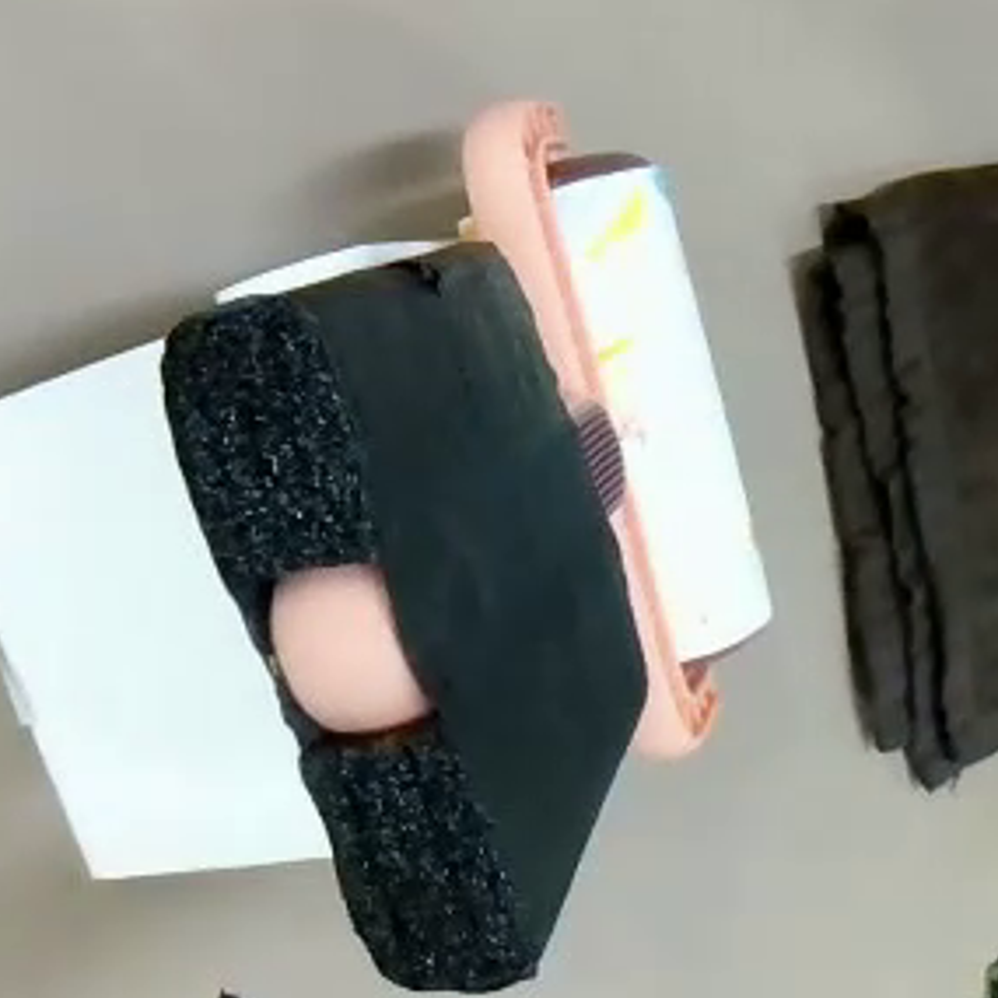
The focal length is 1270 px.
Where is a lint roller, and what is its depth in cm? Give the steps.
Pixel: (579, 229)
Edge pixels: (538, 103), (710, 662)
Apparent size = sqrt((710 - 538)^2 + (662 - 103)^2) = 585 px
Real size ≈ 11.8 cm
Depth = focal length * real size / apparent size = 1270 * 11.8 / 585 = 25.6 cm
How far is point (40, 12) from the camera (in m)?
0.240
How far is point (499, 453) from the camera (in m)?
0.167
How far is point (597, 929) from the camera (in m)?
0.323
